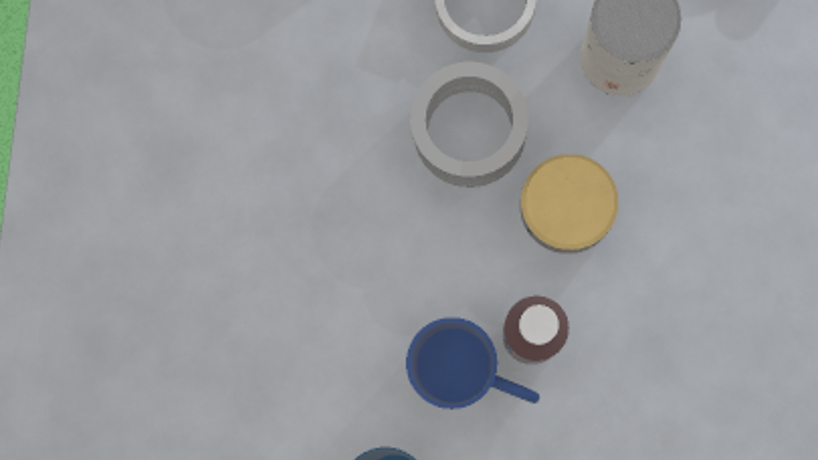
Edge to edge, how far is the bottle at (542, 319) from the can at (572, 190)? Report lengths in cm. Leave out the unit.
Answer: 5.0
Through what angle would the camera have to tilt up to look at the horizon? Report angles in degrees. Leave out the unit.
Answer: 80
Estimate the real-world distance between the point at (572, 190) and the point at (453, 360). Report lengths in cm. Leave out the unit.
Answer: 18.1
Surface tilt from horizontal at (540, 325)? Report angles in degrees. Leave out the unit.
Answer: 0
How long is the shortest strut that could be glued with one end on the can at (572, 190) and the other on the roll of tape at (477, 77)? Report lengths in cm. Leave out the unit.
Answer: 1.8
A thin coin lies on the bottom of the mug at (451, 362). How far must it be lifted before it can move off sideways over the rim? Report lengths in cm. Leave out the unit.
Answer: 5.5
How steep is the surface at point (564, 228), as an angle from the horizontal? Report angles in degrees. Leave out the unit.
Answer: 0
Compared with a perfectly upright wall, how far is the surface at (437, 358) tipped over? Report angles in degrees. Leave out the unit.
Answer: 90
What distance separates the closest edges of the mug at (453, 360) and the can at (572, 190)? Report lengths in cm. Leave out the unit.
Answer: 9.5
